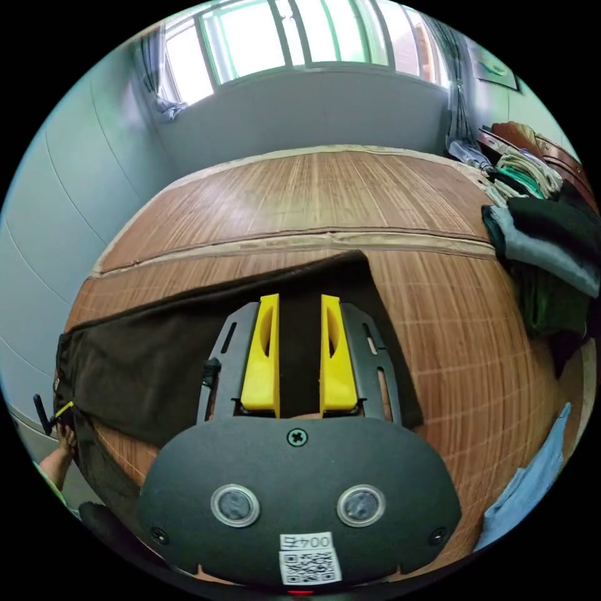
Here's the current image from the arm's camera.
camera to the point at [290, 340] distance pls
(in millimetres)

213 mm

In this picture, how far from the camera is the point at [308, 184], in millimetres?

444 mm

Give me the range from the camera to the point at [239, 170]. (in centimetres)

65.7 cm

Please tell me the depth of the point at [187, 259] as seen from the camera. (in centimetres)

34.0 cm

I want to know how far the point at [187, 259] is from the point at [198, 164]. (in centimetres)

164.9 cm

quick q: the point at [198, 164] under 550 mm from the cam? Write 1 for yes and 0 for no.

0

